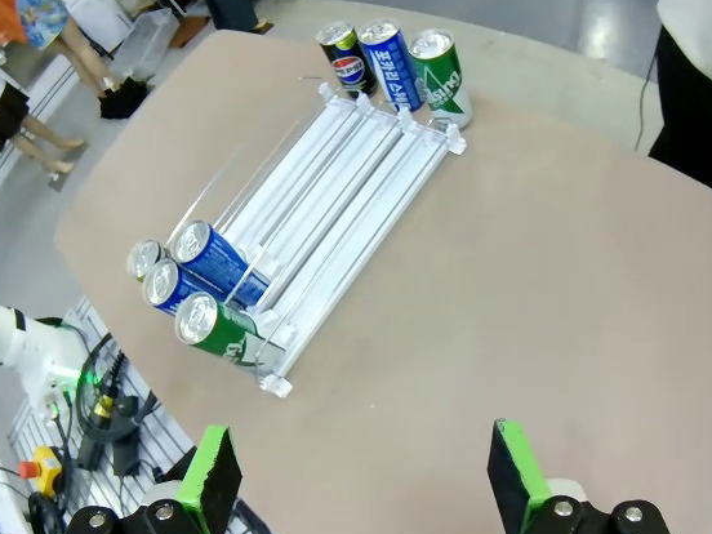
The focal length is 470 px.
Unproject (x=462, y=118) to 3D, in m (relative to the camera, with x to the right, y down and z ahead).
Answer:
(0.132, -0.188, 0.559)

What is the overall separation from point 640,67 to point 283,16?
6.491ft

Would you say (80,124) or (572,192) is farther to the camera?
(80,124)

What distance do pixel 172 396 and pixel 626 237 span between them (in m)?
0.590

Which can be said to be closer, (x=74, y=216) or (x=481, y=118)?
(x=481, y=118)

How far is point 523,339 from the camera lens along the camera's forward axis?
0.448 meters

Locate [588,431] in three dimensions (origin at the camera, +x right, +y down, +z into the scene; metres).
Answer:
(0.219, 0.154, 0.387)

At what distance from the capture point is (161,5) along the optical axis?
2.933m

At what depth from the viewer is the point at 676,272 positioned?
41.0 cm

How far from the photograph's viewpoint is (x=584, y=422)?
392 mm

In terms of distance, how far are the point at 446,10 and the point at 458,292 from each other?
2.027m

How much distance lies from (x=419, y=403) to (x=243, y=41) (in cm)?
79.4

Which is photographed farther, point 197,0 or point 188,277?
point 197,0

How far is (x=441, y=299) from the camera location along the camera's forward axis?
1.633 feet

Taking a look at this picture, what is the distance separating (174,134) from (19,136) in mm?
2386

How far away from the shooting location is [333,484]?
0.457 meters

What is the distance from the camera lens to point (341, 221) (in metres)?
0.584

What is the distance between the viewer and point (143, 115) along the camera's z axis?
0.915 meters

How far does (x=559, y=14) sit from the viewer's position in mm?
1783

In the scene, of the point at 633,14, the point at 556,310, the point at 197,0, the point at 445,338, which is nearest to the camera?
the point at 556,310

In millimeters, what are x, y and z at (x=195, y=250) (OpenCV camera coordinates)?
(-165, -17, 465)

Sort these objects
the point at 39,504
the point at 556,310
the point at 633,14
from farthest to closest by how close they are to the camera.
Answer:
the point at 633,14 → the point at 39,504 → the point at 556,310

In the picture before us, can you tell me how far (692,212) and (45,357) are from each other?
42.44 inches
